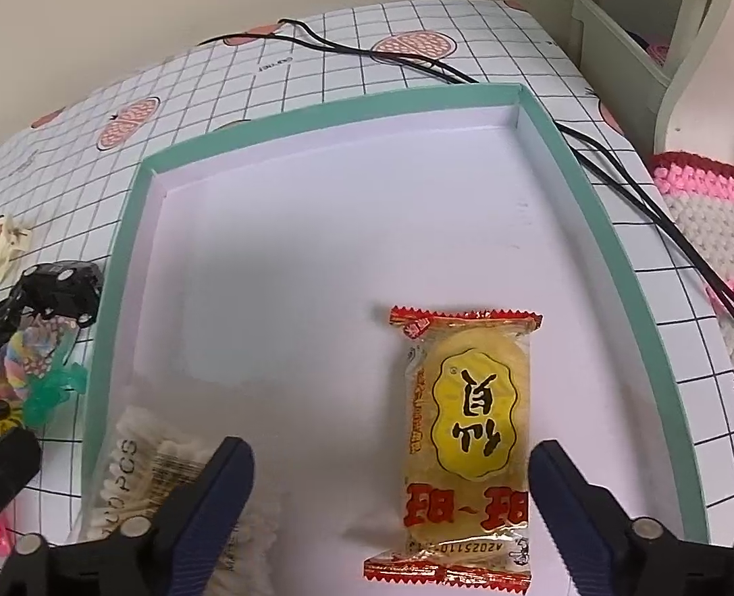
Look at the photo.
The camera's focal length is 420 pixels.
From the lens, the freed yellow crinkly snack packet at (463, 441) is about 11.8 centimeters away.
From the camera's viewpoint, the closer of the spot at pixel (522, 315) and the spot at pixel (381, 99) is the spot at pixel (522, 315).
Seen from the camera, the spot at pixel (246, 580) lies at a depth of 10.4 centimeters.
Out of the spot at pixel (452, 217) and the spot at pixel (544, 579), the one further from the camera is the spot at pixel (452, 217).
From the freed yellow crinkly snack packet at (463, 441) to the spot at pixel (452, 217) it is 11.2 centimeters.
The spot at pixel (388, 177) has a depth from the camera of 21.0 centimeters.
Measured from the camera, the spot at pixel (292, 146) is 22.4 centimeters away.
